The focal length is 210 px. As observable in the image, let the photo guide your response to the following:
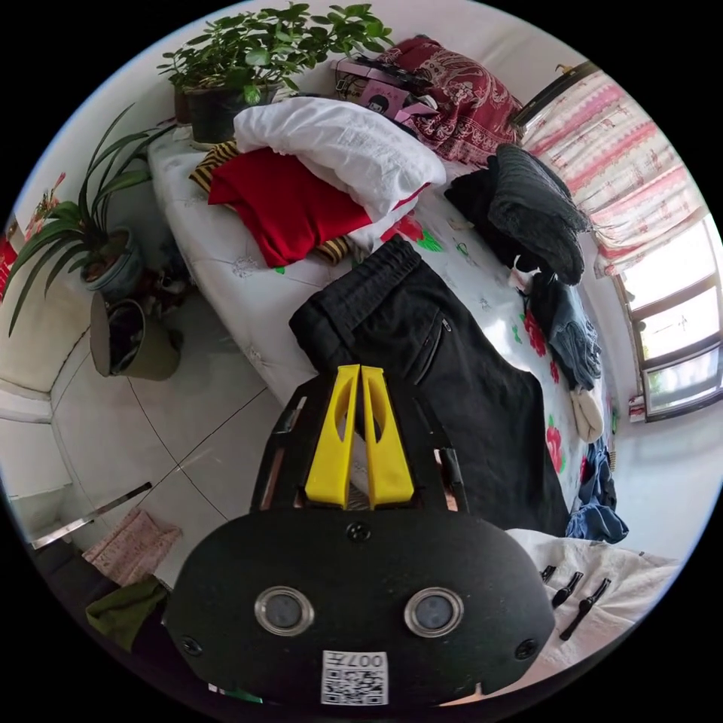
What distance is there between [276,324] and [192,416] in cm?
106.8

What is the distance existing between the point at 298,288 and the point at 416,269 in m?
0.17

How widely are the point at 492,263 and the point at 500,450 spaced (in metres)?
0.53

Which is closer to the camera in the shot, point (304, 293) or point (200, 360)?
point (304, 293)

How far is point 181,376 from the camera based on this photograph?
2.958 ft

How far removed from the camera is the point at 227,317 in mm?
260

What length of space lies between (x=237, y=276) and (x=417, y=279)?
0.833ft

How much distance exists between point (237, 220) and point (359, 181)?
20.8 cm

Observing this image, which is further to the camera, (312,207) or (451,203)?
(451,203)

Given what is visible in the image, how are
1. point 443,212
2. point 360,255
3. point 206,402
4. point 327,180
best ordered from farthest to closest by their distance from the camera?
point 206,402 > point 443,212 > point 360,255 > point 327,180

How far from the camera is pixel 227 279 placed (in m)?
0.24

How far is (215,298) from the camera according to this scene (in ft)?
0.84

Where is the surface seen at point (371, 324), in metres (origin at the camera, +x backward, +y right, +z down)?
(-0.242, 0.009, -0.050)

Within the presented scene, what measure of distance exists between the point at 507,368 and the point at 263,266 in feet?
1.56

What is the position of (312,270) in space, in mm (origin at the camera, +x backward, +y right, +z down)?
(-288, -76, -142)

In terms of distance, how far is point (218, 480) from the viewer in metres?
0.86

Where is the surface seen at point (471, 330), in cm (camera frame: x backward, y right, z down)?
(-34.2, 19.0, -6.4)

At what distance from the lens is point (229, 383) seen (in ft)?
3.28

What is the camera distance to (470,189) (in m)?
0.46

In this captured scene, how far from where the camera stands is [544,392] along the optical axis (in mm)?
511

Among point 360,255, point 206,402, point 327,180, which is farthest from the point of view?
point 206,402

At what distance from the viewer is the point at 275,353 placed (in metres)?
0.26

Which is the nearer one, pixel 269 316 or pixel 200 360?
pixel 269 316
